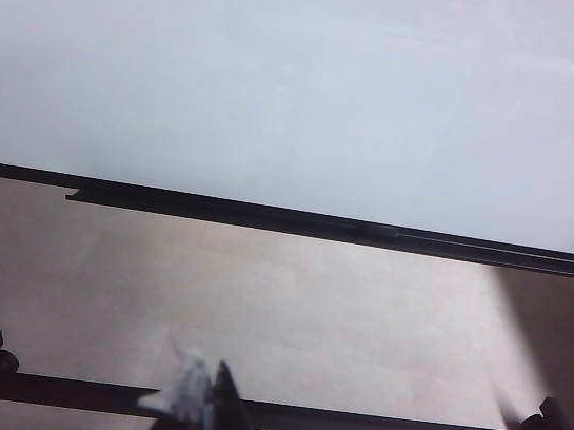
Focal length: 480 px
(1) How far ahead along the tool axis is the whiteboard @ 383,79 from the TCP?
(A) 370 mm
(B) 109 mm
(C) 201 mm
(D) 60 mm
Solution: (A) 370 mm
(2) Relative to the TCP, is the whiteboard @ 383,79 off to the right?
(A) No
(B) Yes
Solution: (B) Yes
